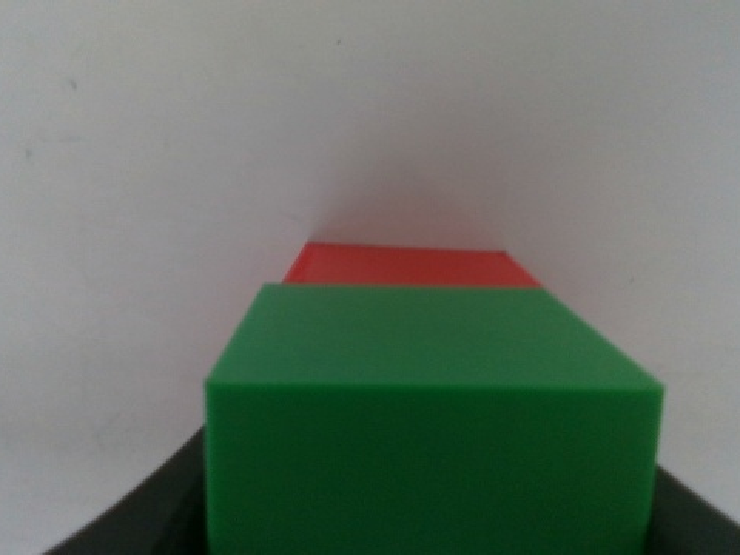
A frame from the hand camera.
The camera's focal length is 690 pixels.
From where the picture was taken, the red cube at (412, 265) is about 6 inches away.
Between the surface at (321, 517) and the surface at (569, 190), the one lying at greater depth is the surface at (569, 190).
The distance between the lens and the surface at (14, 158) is 6 inches.
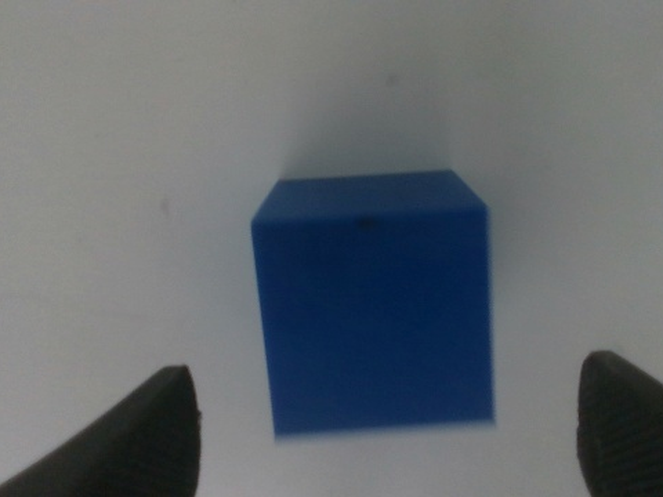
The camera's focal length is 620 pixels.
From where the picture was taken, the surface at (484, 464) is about 8 inches away.
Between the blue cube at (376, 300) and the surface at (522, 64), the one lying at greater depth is the surface at (522, 64).
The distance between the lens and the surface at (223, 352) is 8 inches.
